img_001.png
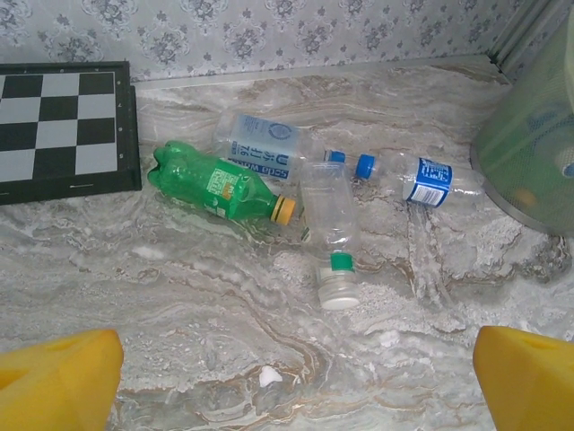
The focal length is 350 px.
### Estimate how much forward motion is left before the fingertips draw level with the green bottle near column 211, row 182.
Approx. 278 millimeters

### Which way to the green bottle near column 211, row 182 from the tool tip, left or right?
Left

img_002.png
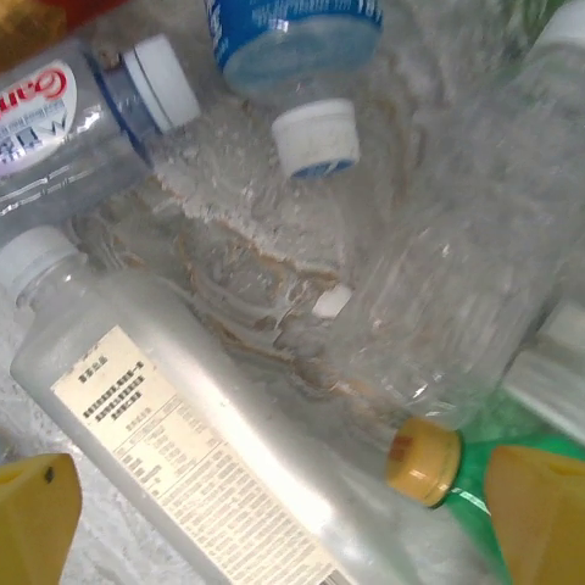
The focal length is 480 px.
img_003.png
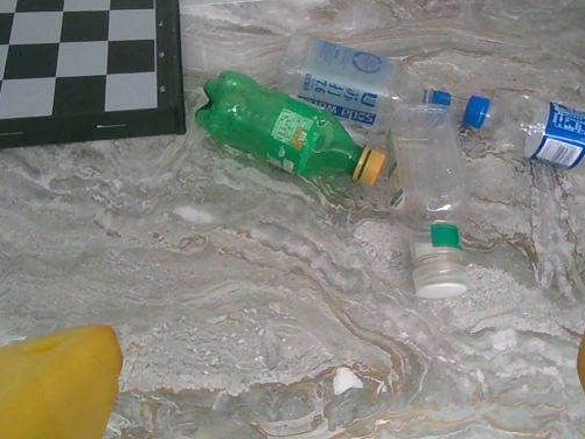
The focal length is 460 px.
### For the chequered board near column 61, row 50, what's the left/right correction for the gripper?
249 millimeters left

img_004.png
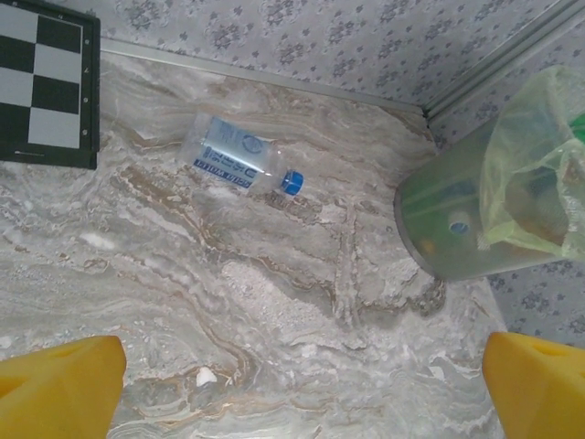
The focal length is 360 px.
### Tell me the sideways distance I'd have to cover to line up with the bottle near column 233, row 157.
81 millimeters left

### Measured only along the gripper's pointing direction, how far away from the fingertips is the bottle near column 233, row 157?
Approx. 349 millimeters

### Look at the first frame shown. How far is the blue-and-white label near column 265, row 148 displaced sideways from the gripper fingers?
36 millimeters left

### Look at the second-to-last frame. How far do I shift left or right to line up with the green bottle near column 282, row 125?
51 millimeters left

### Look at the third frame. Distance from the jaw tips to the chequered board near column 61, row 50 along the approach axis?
Approx. 333 millimeters

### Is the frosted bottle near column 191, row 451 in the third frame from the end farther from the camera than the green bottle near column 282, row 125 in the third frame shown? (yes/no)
No

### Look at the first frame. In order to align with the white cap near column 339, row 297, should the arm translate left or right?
Right

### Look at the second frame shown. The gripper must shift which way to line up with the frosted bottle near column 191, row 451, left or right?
Left

